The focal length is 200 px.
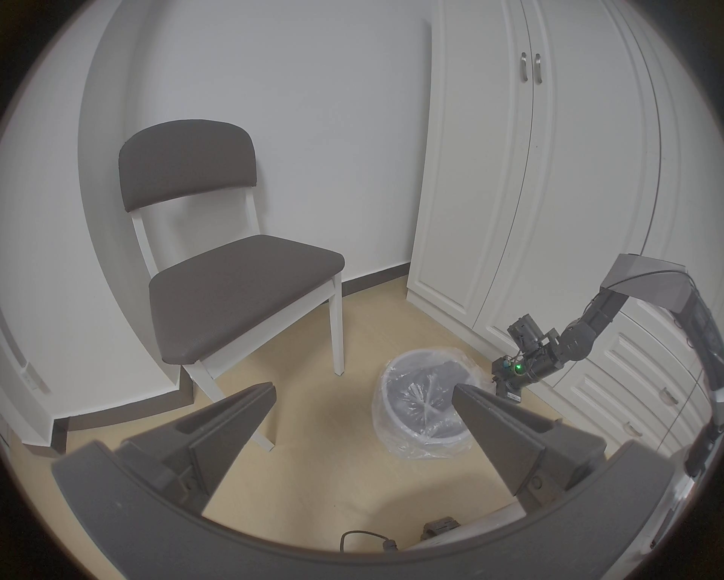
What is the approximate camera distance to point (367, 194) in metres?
0.855

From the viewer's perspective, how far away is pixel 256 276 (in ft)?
1.115

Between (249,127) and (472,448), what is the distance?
1.225m

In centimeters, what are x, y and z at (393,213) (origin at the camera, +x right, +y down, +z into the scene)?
(17.4, -41.5, 100.7)

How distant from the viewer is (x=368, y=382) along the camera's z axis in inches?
25.10

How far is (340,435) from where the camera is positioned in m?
0.479

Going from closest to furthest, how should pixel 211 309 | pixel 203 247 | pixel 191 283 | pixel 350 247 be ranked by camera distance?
pixel 211 309 < pixel 191 283 < pixel 203 247 < pixel 350 247

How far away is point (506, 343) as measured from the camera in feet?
2.032

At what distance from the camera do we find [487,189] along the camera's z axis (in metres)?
0.536

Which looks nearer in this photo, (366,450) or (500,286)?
(366,450)

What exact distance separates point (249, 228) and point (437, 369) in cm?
71.4

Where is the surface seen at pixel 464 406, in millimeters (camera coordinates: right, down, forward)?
(47, 53, 74)

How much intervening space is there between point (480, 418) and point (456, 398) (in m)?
0.022

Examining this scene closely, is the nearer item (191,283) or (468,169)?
(191,283)

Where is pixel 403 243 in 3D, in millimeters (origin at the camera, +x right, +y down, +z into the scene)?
(256, -289, 1160)

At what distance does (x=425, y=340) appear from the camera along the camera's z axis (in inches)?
32.35

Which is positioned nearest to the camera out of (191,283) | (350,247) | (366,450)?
(191,283)

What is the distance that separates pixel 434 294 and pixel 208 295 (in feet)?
2.767

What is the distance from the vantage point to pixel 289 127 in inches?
21.09

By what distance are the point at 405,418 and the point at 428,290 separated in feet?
2.013

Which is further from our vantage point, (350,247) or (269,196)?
(350,247)

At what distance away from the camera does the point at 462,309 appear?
0.762 metres

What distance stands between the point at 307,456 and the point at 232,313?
1.482 feet
